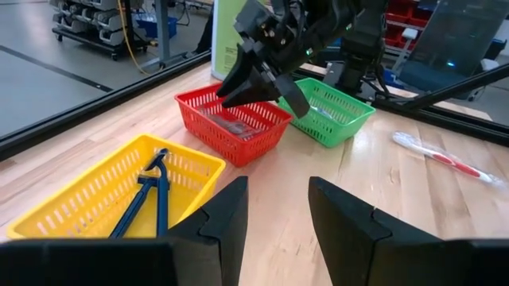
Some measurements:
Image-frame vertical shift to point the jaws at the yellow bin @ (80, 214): down
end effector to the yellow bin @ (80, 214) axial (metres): 0.108
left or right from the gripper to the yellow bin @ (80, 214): left
